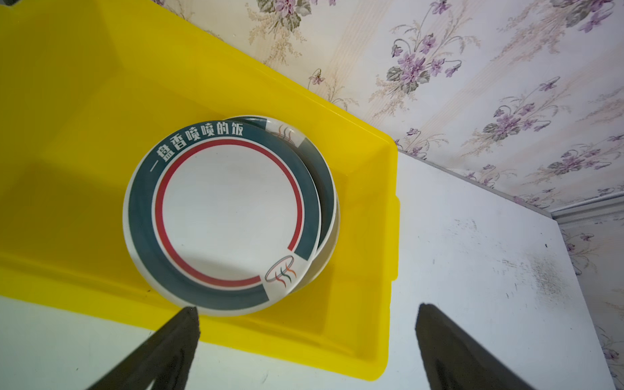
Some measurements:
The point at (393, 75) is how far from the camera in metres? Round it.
It's roughly 0.36 m from the lens.

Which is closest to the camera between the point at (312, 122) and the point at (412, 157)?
The point at (312, 122), it seems.

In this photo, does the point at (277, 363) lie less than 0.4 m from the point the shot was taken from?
yes

